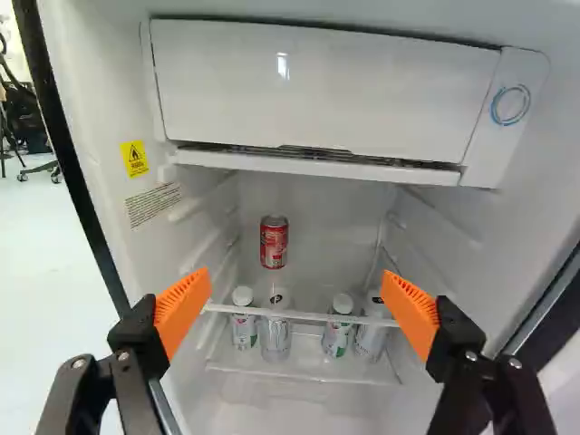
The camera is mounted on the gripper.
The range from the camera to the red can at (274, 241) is 42.8 cm.
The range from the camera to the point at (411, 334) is 13.7 cm.
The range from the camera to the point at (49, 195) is 169.4 cm.
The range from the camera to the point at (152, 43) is 19.9 cm.
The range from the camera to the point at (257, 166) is 25.5 cm.
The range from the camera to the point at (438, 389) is 33.6 cm.
